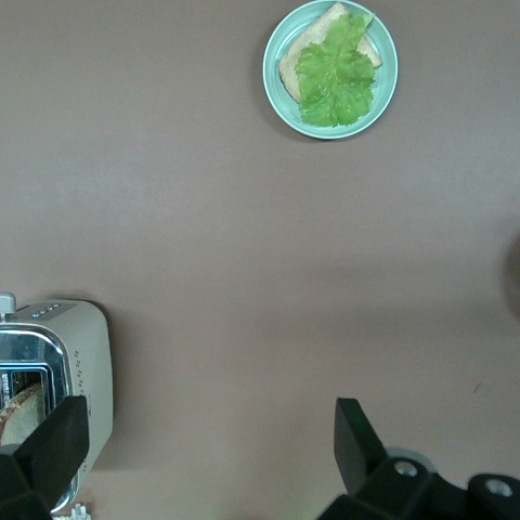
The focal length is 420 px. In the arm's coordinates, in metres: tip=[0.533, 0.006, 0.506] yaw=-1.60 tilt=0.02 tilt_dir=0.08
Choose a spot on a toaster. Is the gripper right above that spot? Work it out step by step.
Toaster: at (42, 352)
Where the gripper would land: (232, 281)
Error right in the picture ≈ -0.226 m
Error up in the picture ≈ -0.062 m
Picture right, in the arm's axes = (cos(yaw), sin(yaw)) = (cos(-1.60), sin(-1.60)) = (-0.029, -1.000)
Picture up, in the arm's axes = (-sin(yaw), cos(yaw)) = (1.000, -0.029)
Move = error right × picture right + error up × picture up = -0.226 × (-0.029, -1.000) + (-0.062) × (1.000, -0.029) = (-0.055, 0.228) m
New position = tip + move = (0.533, 0.006) + (-0.055, 0.228) = (0.478, 0.234) m
Length of the move = √((-0.055)² + 0.228²) = 0.235 m
Lined up (within 0.02 m)? 0.235 ≥ 0.02, so no
